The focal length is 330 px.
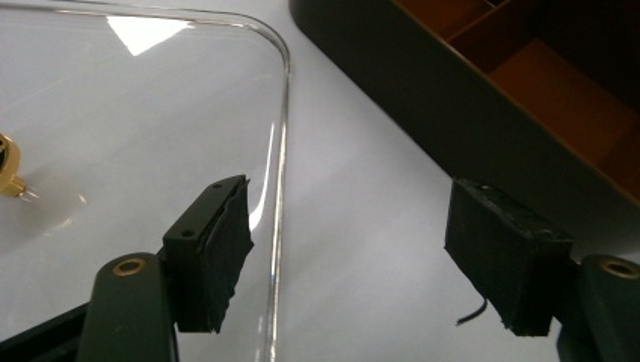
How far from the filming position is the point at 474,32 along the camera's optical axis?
16.7cm

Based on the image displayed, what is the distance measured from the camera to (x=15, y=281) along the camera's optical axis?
14.6 cm

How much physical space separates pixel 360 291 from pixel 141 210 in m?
0.115

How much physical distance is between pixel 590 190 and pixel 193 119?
0.615ft

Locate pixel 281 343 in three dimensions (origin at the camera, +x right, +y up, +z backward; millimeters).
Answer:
(-17, -72, -145)

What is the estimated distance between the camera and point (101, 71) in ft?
0.633

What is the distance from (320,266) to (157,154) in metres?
0.105

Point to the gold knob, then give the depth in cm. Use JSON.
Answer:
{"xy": [6, 177], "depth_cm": 13.2}

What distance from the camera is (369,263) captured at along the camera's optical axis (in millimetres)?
161

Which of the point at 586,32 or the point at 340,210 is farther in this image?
the point at 586,32

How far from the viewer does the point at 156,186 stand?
16.8 cm

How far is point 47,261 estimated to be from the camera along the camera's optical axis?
151mm

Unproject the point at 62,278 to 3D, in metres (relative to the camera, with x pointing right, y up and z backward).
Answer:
(-0.118, -0.044, -0.148)

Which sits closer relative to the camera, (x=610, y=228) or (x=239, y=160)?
(x=610, y=228)

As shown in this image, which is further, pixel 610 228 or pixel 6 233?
pixel 6 233

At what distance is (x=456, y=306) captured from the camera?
0.156m

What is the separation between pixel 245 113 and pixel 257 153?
0.087ft

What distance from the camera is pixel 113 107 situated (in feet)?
0.604
